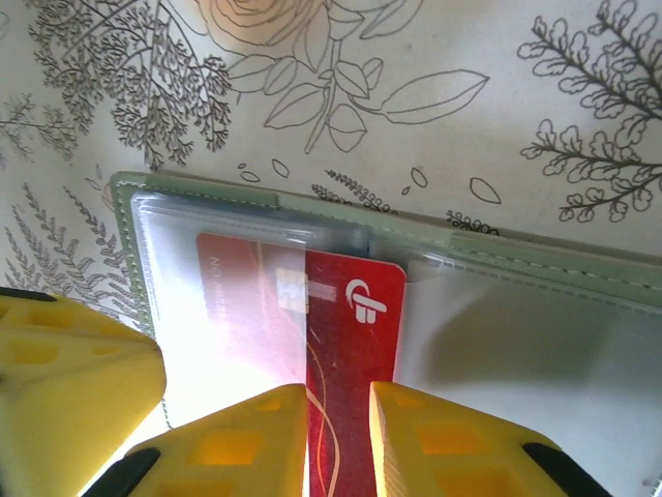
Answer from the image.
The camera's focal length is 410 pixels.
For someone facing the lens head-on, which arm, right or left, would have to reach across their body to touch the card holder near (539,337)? right
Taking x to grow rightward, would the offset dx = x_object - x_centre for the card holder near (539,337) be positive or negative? positive
